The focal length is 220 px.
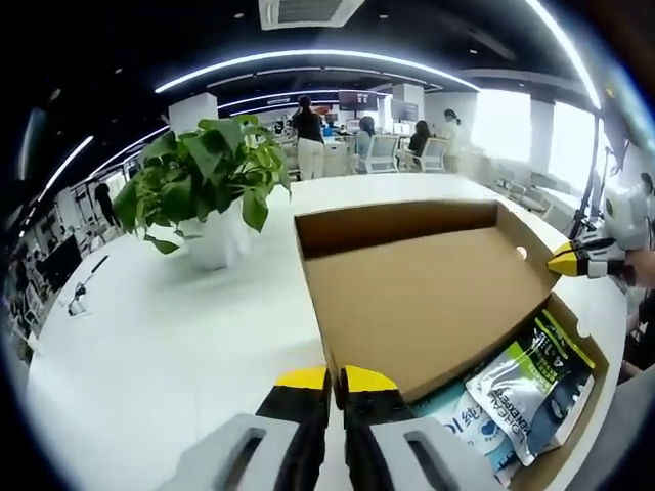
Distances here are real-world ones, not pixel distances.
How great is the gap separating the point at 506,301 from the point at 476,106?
224.61 inches

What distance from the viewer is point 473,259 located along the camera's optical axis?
21.4cm

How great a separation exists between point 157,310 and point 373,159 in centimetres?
260.0

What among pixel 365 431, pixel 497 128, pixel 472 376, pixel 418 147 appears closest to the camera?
pixel 365 431

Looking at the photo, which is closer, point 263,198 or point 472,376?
point 472,376

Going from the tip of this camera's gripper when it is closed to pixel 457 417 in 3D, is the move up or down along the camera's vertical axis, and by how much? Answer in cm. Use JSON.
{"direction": "down", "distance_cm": 8.5}

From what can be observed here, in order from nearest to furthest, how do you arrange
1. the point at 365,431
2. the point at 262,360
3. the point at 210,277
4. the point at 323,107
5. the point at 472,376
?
1. the point at 365,431
2. the point at 472,376
3. the point at 262,360
4. the point at 210,277
5. the point at 323,107

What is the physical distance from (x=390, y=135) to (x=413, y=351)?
2.76 meters

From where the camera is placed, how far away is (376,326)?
164mm

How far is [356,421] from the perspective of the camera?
61 millimetres

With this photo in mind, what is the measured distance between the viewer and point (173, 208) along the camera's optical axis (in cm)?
24.1

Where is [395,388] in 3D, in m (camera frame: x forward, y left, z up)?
(0.082, -0.025, -0.053)

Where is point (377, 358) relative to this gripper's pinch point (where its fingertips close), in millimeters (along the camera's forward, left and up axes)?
(22, -31, -16)

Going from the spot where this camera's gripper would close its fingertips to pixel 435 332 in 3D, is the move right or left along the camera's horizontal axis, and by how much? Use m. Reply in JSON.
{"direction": "right", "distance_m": 0.082}

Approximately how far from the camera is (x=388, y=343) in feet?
0.51

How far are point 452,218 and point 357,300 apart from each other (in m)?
0.17

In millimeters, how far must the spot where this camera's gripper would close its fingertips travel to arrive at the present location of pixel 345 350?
31

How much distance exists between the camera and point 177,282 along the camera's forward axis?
37.1 cm

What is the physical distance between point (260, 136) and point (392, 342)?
1.472ft

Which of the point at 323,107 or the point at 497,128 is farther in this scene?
the point at 323,107

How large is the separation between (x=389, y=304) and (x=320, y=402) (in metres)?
0.12

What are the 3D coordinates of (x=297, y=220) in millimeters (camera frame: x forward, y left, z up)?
(199, 38, 45)

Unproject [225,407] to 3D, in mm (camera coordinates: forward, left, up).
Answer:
(187, 130, -163)

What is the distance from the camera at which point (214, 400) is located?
7.55 inches

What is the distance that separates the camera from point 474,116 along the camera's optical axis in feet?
10.88

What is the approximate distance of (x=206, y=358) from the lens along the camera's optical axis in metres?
0.24
